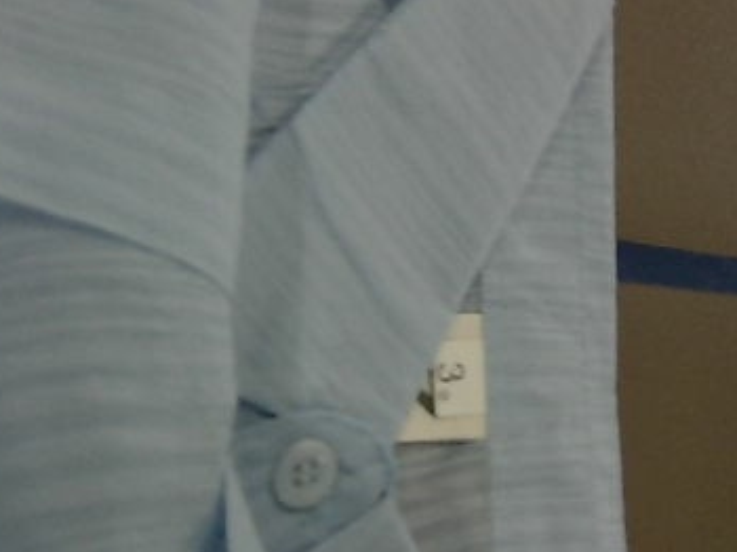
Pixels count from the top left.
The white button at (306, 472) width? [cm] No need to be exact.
Best guess: 1 cm.
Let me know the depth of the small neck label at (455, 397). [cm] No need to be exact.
Roughly 20 cm.
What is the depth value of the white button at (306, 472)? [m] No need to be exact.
Around 0.17 m.
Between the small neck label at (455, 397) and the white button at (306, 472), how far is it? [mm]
Somewhere around 38 mm.
